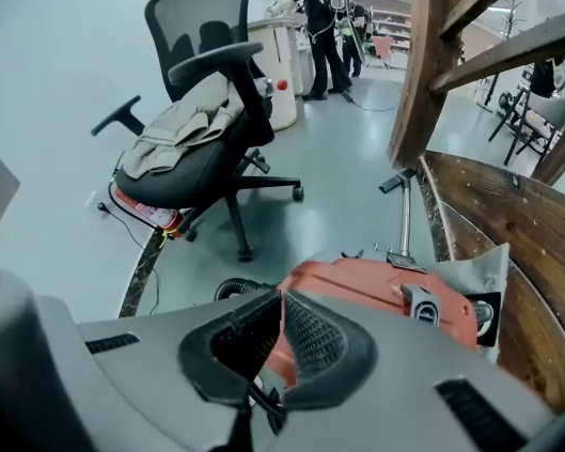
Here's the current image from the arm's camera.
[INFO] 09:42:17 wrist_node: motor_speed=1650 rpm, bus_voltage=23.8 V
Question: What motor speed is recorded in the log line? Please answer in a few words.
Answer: 1650 rpm

Question: Is the camera more than 200 millimeters away from the spot at <204, 171>?
Answer: Yes.

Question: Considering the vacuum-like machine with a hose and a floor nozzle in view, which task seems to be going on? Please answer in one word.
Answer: Cleaning

Question: How far away does the point at <295, 247> sit from the point where this was shot? Reply in plain English.
Answer: The distance from the camera to the point at <295, 247> is 699 millimeters.

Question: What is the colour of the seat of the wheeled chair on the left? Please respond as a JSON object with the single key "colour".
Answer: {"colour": "black"}

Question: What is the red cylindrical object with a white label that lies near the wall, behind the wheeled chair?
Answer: A fire extinguisher

